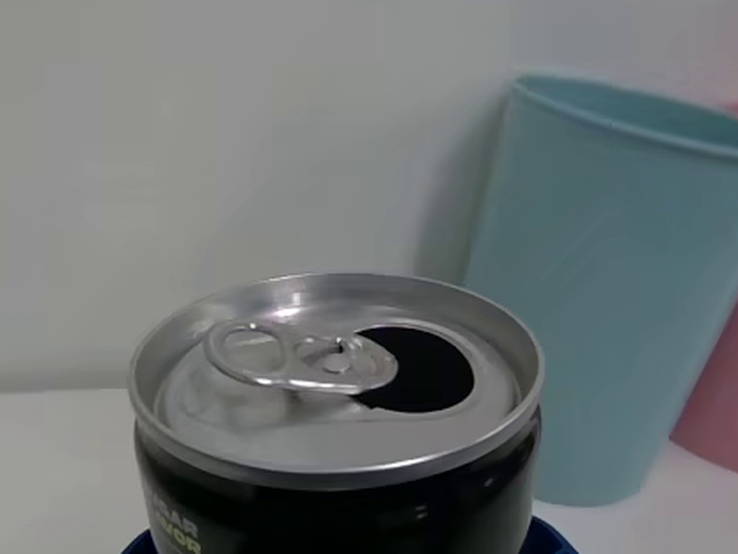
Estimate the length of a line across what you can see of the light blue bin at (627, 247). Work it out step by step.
Physical size ≈ 26.5 cm
Edge pixels: (559, 501), (659, 95)
Size in the image = √((659 − 559)² + (501 − 95)²) = 418 px
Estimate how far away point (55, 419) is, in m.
0.412
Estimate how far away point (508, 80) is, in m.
0.437
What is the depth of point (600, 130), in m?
0.323
